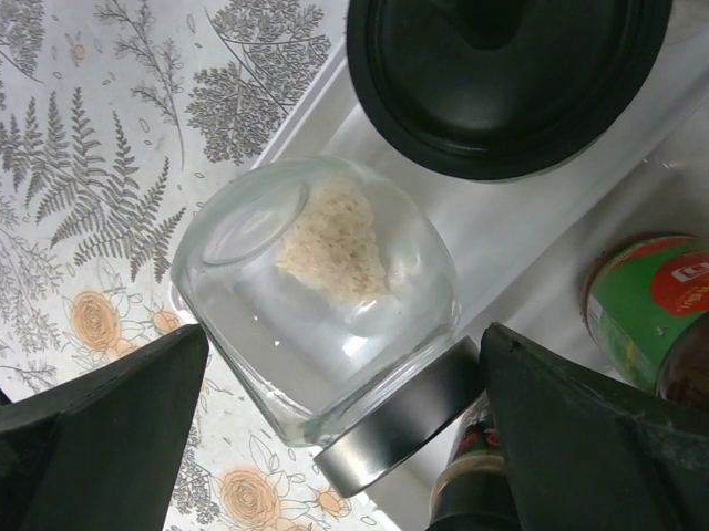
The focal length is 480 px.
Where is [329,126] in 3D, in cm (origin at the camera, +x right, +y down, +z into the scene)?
(-1.1, -6.3, 21.6)

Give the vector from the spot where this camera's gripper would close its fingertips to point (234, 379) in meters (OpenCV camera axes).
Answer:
(-0.065, 0.045, 0.122)

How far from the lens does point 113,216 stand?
0.278 meters

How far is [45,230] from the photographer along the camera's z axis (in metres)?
0.298

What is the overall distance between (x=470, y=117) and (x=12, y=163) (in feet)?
1.031

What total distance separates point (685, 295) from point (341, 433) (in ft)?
0.338

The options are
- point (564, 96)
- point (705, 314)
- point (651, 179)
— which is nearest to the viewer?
point (564, 96)

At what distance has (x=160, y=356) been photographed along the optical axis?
111 mm

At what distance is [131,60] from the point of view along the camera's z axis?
0.834 ft

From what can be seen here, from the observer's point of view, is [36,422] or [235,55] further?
[235,55]

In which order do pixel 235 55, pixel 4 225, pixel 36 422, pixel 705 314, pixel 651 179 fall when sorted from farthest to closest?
pixel 4 225 > pixel 235 55 > pixel 651 179 > pixel 705 314 > pixel 36 422

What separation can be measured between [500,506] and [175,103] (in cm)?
23.5

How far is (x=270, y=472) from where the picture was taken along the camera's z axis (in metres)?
0.275

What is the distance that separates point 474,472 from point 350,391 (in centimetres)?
4.6

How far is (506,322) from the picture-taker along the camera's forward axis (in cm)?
21.3

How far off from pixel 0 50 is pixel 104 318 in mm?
173

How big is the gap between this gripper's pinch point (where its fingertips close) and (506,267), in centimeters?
9.3

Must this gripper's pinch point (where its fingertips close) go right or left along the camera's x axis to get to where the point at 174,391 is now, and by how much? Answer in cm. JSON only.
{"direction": "left", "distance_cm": 4.2}

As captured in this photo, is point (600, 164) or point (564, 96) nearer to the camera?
point (564, 96)

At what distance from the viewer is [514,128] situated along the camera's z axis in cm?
9.6

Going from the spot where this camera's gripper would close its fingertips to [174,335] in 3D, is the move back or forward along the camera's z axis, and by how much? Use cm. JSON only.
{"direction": "back", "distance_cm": 2.3}

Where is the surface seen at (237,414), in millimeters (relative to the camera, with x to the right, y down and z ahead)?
(-68, 86, 274)

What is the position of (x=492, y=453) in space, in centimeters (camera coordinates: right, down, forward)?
(4.4, 6.0, 15.3)

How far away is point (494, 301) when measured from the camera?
0.698 feet

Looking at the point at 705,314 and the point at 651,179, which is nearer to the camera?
the point at 705,314

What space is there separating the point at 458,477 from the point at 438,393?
0.034 meters

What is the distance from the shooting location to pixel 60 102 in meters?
0.275
